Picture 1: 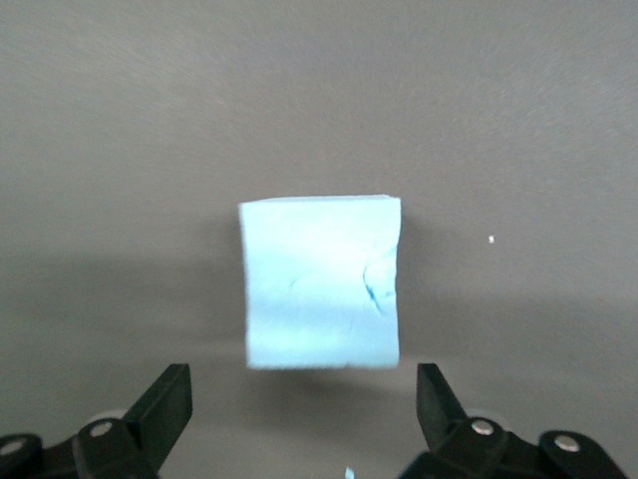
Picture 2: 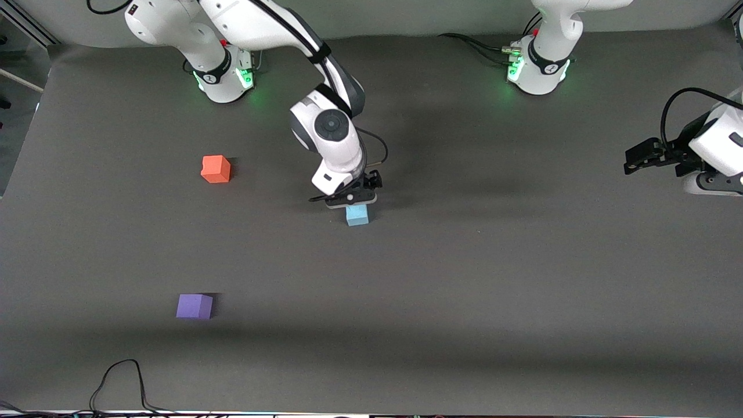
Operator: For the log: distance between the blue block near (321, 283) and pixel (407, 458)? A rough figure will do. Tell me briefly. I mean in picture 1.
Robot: I get 127mm.
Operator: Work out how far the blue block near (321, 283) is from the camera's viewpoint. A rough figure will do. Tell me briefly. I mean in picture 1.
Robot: That's 156mm.
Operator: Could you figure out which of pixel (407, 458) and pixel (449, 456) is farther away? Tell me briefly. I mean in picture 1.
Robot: The farther one is pixel (407, 458).
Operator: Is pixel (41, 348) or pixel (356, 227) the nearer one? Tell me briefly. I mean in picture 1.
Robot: Pixel (356, 227) is nearer.
